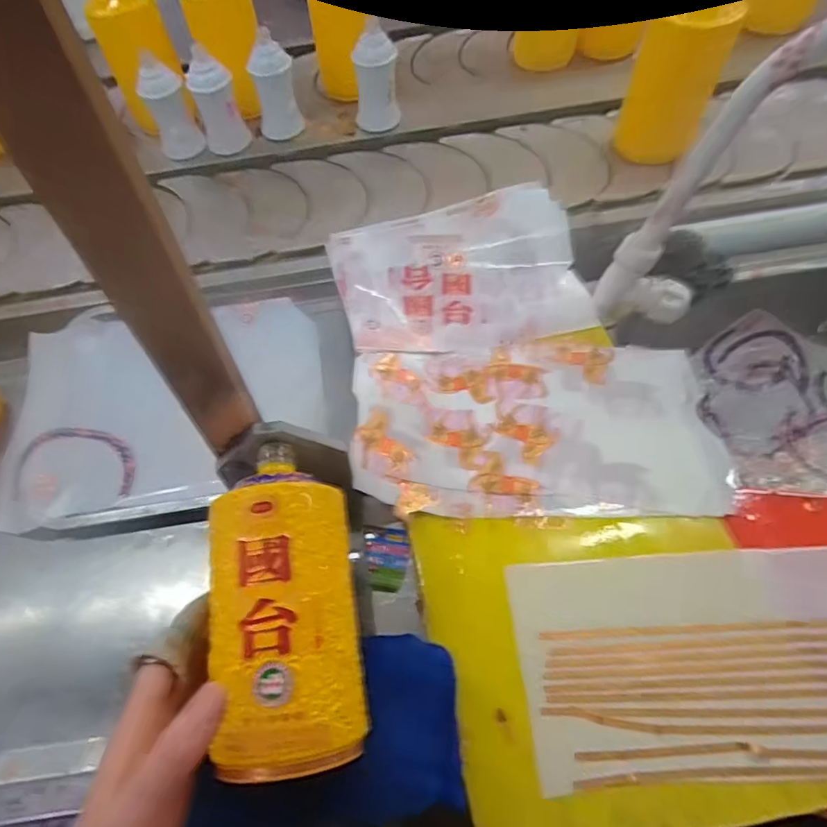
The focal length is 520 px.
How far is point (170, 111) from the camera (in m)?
0.643
